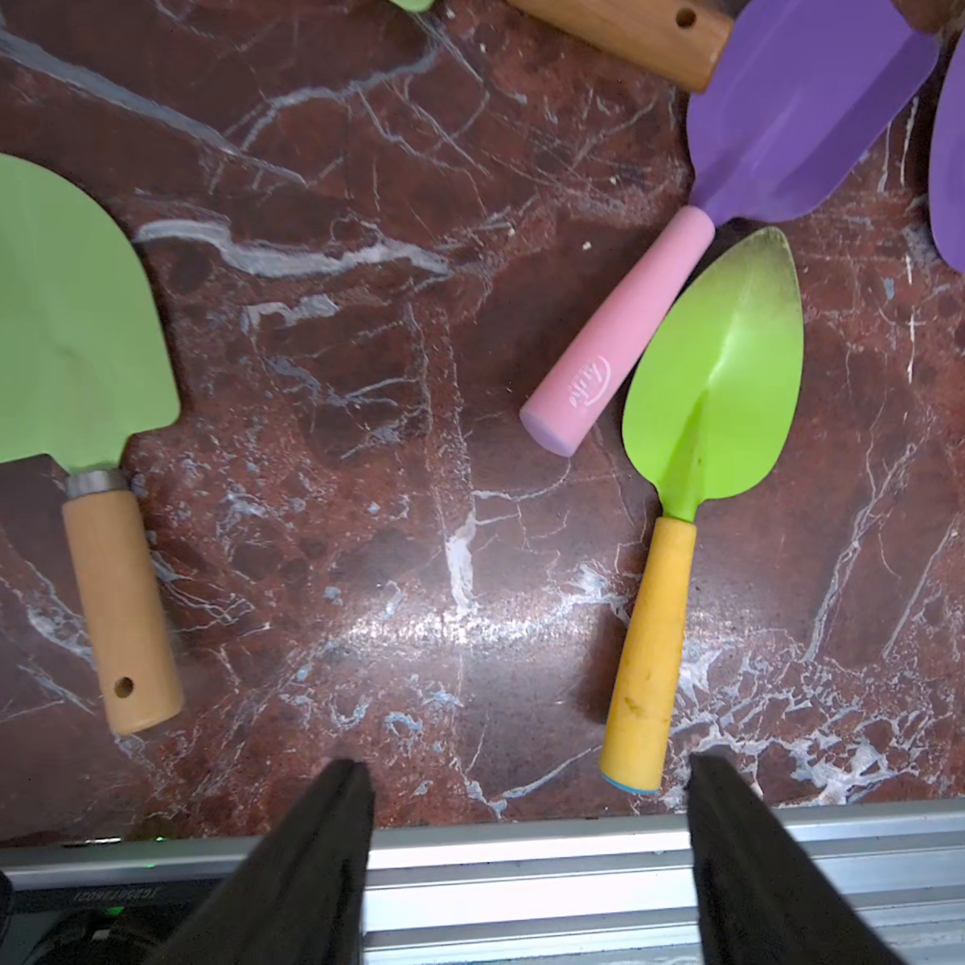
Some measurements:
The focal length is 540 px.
- Keeping the wooden-handled green shovel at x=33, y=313 where it is, which way must the pink handle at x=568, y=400 be moved to reach it, right or left? Answer in JSON.
- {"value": "left"}
- In the direction the gripper is pointing, would moving 29 centimeters take the fingertips beyond the pink handle? Answer in JSON.
- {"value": true}
